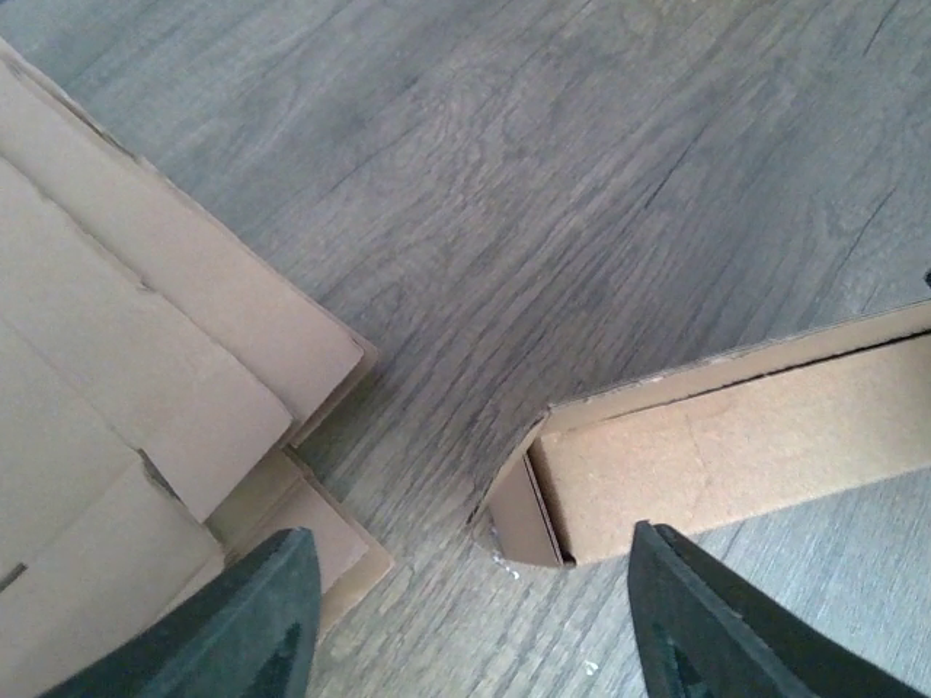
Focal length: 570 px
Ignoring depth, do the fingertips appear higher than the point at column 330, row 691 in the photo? yes
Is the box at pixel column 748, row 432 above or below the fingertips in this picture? above
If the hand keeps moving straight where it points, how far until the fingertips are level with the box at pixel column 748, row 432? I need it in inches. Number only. 1.6
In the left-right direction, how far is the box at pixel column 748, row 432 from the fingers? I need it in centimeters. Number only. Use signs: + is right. 6.4
